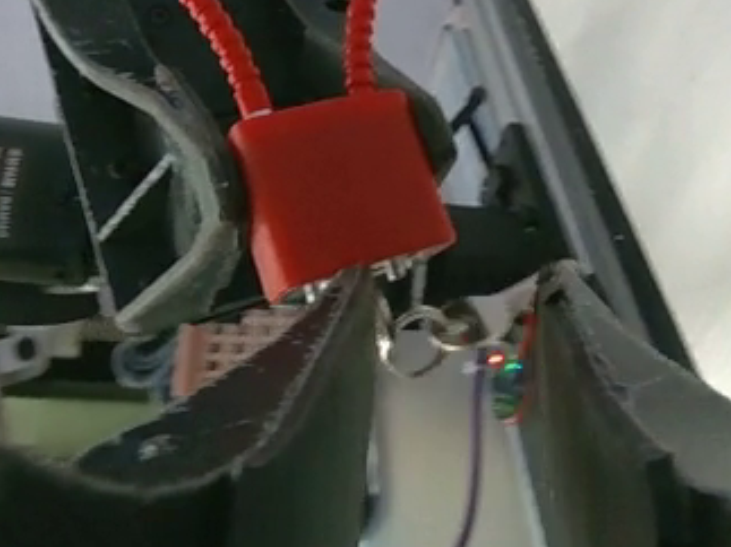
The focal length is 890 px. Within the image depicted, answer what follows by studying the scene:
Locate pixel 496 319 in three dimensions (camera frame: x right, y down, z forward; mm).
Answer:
(73, 25, 486)

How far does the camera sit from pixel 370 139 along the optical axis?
15.4 centimetres

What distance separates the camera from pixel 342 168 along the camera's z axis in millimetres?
152

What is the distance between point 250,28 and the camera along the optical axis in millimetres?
238

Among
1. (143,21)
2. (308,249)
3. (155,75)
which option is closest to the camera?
(308,249)

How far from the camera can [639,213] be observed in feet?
1.331

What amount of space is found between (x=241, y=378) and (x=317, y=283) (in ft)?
0.180

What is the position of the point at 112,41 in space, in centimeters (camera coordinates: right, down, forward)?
(-5.8, -5.4, 20.8)

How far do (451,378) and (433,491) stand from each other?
0.292 ft

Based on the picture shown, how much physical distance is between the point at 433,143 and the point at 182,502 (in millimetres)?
113

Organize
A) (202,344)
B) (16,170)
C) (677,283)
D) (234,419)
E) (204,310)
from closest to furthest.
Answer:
1. (234,419)
2. (204,310)
3. (16,170)
4. (677,283)
5. (202,344)

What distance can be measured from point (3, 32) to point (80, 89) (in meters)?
0.568

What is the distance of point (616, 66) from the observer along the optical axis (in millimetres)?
438

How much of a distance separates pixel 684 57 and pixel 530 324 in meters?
0.174

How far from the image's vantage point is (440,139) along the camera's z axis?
160 mm

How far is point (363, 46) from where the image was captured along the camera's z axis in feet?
0.544

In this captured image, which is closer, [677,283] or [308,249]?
[308,249]

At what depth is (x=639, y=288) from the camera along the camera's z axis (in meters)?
0.410

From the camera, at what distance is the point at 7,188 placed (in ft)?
0.959

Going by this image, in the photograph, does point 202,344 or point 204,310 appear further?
point 202,344

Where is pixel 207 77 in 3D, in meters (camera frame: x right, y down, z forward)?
(-0.041, -0.052, 0.234)

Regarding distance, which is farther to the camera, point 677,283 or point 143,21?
point 677,283

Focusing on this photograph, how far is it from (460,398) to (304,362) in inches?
21.07
